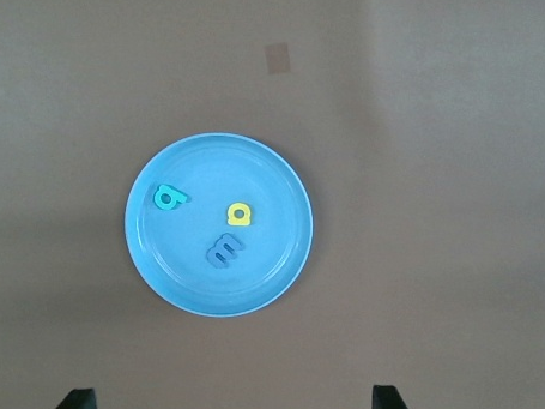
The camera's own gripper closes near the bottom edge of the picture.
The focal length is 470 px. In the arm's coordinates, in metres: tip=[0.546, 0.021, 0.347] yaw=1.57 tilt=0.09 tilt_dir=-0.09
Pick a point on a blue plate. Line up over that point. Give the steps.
Blue plate: at (238, 167)
Spot straight below the gripper: (259, 219)
Gap right in the picture ≈ -0.021 m
Gap up in the picture ≈ 0.056 m
Picture right, in the arm's axes = (cos(yaw), sin(yaw)) = (cos(1.57), sin(1.57)) = (0.001, 1.000)
Picture up, in the arm's axes = (-sin(yaw), cos(yaw)) = (-1.000, 0.001)
Move = gap right × picture right + gap up × picture up = -0.021 × (0.001, 1.000) + 0.056 × (-1.000, 0.001) = (-0.056, -0.021) m
Goal = tip + move = (0.546, 0.021) + (-0.056, -0.021) = (0.490, 0.000) m
Length of the move = √((-0.056)² + (-0.021)²) = 0.060 m
Lined up before the move (within 0.02 m)? 0.060 ≥ 0.02, so no
